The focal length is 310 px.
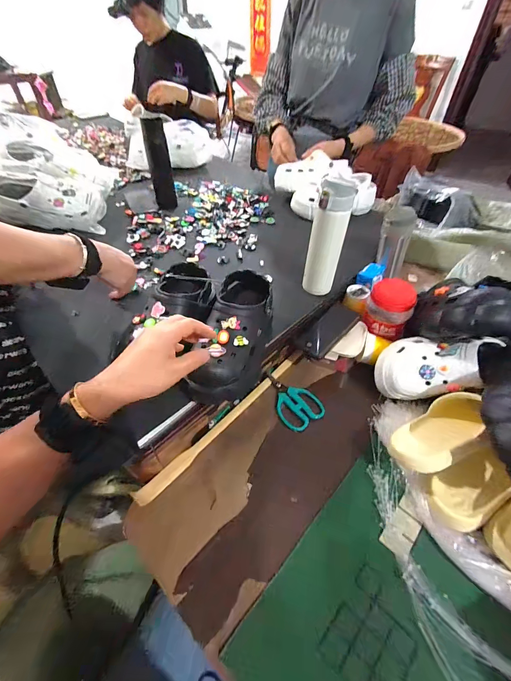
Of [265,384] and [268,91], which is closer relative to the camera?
[265,384]

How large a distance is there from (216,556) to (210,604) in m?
0.051

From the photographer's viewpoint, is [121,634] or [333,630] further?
[121,634]

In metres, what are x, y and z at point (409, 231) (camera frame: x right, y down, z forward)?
(0.348, -0.247, 0.694)

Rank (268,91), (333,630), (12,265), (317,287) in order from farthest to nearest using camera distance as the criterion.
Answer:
(268,91), (317,287), (12,265), (333,630)

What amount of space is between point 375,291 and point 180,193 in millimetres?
726

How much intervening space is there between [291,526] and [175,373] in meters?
0.302

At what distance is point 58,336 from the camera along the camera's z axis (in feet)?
2.009

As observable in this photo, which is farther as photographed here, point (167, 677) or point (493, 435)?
point (167, 677)

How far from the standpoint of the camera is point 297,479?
0.505 meters

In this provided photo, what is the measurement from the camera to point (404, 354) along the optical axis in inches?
21.93

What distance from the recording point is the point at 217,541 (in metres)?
0.445

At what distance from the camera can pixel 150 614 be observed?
490 mm

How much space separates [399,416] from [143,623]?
54.0 cm

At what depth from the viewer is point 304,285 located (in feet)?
2.192

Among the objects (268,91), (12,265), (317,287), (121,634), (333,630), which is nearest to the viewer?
(333,630)

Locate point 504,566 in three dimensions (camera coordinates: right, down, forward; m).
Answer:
(0.326, 0.296, 0.402)

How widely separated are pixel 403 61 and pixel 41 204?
104.6cm

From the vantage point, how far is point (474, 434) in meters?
0.462

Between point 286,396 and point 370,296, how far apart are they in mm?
281

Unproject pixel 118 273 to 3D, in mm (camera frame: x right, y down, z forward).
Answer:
(-257, -126, 576)

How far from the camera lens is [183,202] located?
3.168ft

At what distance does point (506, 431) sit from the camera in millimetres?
387
